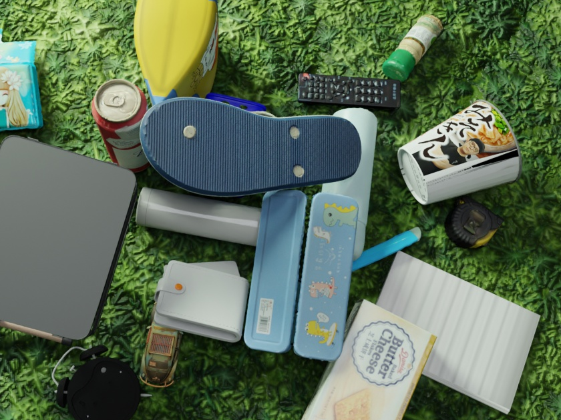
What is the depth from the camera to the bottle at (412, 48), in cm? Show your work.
Edge pixels: (437, 17), (389, 78)
Real size across the view: about 11.5 cm
Size in the image = sqrt((437 - 389)^2 + (78 - 17)^2) = 78 px
Focal length: about 610 px
Depth = focal length * real size / size in the image = 610 * 11.5 / 78 = 89.9 cm
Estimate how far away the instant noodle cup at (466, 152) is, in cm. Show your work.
Edge pixels: (401, 172), (513, 132)
Real size across the view: about 16.4 cm
Size in the image = sqrt((513 - 401)^2 + (172 - 132)^2) = 119 px
Depth = focal length * real size / size in the image = 610 * 16.4 / 119 = 84.1 cm
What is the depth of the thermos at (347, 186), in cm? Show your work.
Edge pixels: (369, 110), (353, 260)
Real size across the view: about 20.7 cm
Size in the image = sqrt((369 - 353)^2 + (260 - 110)^2) = 151 px
Depth = focal length * real size / size in the image = 610 * 20.7 / 151 = 83.6 cm
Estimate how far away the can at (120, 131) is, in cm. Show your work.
Edge pixels: (119, 79), (121, 167)
Real size across the view: about 11.4 cm
Size in the image = sqrt((121 - 119)^2 + (167 - 79)^2) = 88 px
Depth = focal length * real size / size in the image = 610 * 11.4 / 88 = 79.0 cm
